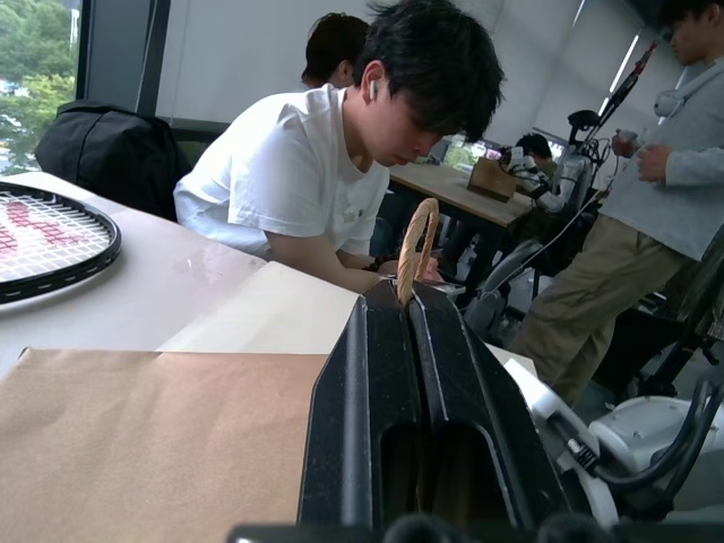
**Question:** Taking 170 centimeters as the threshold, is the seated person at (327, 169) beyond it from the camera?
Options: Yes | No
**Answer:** No

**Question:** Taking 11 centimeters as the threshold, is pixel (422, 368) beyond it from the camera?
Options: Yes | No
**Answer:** No

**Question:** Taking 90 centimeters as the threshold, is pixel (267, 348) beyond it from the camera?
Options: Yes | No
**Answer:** No

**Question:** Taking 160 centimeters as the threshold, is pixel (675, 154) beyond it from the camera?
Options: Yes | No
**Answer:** No

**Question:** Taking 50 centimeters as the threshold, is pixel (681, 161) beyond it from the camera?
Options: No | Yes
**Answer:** Yes

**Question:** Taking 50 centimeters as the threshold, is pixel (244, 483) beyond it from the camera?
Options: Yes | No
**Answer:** No

